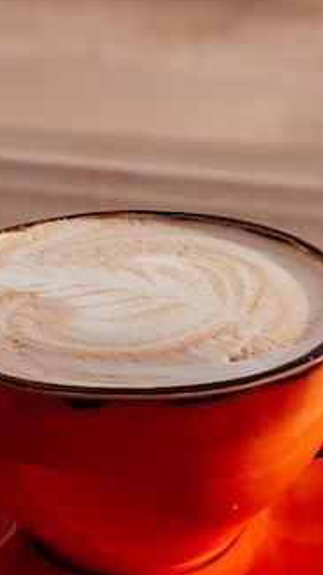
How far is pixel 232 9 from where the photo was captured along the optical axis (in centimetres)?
353

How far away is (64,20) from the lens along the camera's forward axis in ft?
10.7

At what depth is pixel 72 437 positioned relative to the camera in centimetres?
27

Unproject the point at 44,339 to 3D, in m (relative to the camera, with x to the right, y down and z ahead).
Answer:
(-0.03, 0.01, 0.30)

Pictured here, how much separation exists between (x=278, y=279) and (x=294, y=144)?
133 centimetres

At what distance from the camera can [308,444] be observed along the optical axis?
295 mm

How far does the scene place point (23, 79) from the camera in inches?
92.6

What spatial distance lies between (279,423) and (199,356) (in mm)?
26

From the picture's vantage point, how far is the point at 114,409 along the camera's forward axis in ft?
0.86

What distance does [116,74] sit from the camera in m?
2.51

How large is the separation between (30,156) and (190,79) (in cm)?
154

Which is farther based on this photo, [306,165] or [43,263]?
[306,165]

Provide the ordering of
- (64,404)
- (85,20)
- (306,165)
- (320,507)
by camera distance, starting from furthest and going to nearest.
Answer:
(85,20)
(306,165)
(320,507)
(64,404)

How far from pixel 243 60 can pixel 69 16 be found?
26.7 inches

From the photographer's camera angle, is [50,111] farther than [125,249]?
Yes

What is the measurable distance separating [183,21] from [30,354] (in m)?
3.18

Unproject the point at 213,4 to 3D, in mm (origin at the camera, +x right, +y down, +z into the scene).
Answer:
(166, -905, 3654)

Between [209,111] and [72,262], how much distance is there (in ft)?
5.89

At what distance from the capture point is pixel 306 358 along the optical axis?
0.92 feet

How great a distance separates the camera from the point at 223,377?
28 cm

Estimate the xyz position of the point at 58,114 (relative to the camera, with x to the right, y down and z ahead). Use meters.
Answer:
(-0.18, -0.30, 2.01)

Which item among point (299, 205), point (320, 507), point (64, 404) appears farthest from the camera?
point (299, 205)

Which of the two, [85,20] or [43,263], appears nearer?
[43,263]
